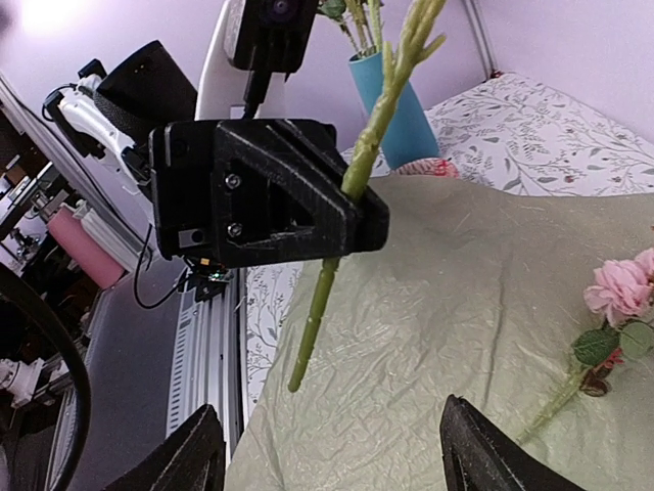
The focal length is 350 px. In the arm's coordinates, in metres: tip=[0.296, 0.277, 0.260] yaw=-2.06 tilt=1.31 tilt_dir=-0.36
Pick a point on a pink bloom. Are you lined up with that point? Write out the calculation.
Pink bloom: pixel (620, 294)
Spot straight below the gripper: (454, 489)
Offset right in the picture ≈ 0.192 m
Offset up in the picture ≈ 0.103 m
Picture right, in the arm's axes = (cos(yaw), sin(yaw)) = (cos(-2.06), sin(-2.06)) = (-0.470, -0.883)
Picture up, in the arm's axes = (-sin(yaw), cos(yaw)) = (0.883, -0.470)
Move = offset right · picture right + offset up · picture up = 0.192 · (-0.470, -0.883) + 0.103 · (0.883, -0.470) = (0.001, -0.218) m
Target = tip + move = (0.296, 0.277) + (0.001, -0.218) = (0.297, 0.059) m
Distance to move = √(0.001² + (-0.218)²) = 0.218 m
Lined up (within 0.02 m)? 0.218 ≥ 0.02, so no
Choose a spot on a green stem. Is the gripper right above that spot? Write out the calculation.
Green stem: pixel (568, 389)
Spot straight below the gripper: (454, 489)
Offset right in the picture ≈ 0.124 m
Offset up in the picture ≈ 0.058 m
Picture right, in the arm's axes = (cos(yaw), sin(yaw)) = (cos(-2.06), sin(-2.06)) = (-0.470, -0.883)
Picture up, in the arm's axes = (-sin(yaw), cos(yaw)) = (0.883, -0.470)
Move = offset right · picture right + offset up · picture up = 0.124 · (-0.470, -0.883) + 0.058 · (0.883, -0.470) = (-0.007, -0.137) m
Target = tip + move = (0.296, 0.277) + (-0.007, -0.137) = (0.289, 0.140) m
Distance to move = √((-0.007)² + (-0.137)²) = 0.137 m
Lined up (within 0.02 m)? 0.137 ≥ 0.02, so no
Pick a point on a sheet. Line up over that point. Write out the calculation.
Sheet: pixel (468, 309)
Spot straight below the gripper: (454, 489)
Offset right in the picture ≈ 0.054 m
Offset up in the picture ≈ 0.178 m
Picture right, in the arm's axes = (cos(yaw), sin(yaw)) = (cos(-2.06), sin(-2.06)) = (-0.470, -0.883)
Picture up, in the arm's axes = (-sin(yaw), cos(yaw)) = (0.883, -0.470)
Move = offset right · picture right + offset up · picture up = 0.054 · (-0.470, -0.883) + 0.178 · (0.883, -0.470) = (0.132, -0.131) m
Target = tip + move = (0.296, 0.277) + (0.132, -0.131) = (0.428, 0.146) m
Distance to move = √(0.132² + (-0.131)²) = 0.186 m
Lined up to begin with (within 0.02 m)? 0.186 ≥ 0.02, so no
